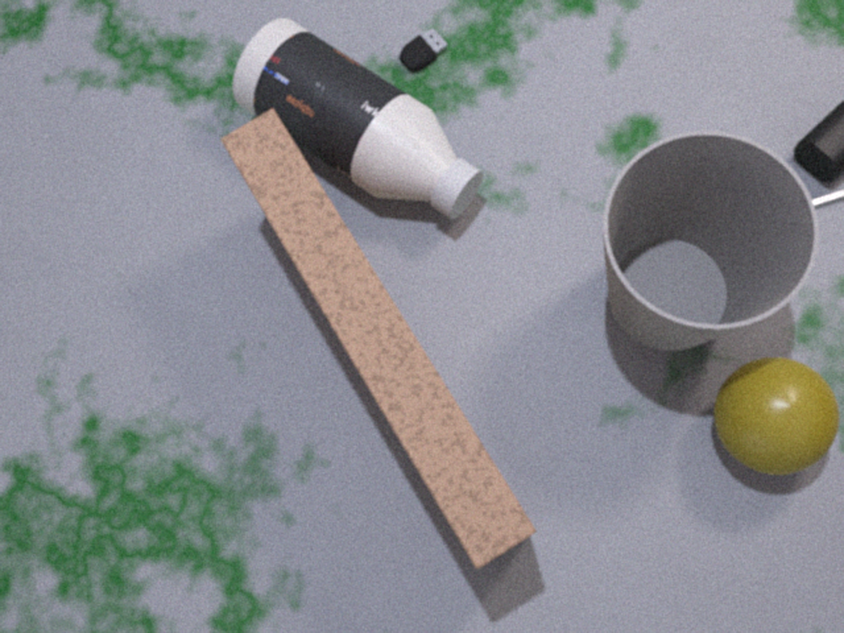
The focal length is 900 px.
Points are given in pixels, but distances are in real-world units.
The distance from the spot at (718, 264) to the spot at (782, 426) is 10.8cm.
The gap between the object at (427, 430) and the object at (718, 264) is 8.8cm.
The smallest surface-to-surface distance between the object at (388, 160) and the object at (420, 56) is 2.9cm.
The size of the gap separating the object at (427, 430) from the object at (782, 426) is 10.3cm.
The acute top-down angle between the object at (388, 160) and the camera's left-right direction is 37°.
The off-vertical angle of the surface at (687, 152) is 7°.
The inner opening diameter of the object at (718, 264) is 8.7cm.
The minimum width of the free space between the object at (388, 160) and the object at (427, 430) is 0.9cm.
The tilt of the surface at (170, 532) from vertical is 90°.
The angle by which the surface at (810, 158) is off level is 90°.
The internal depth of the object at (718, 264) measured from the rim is 10.0cm.
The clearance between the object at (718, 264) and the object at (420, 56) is 15.8cm.
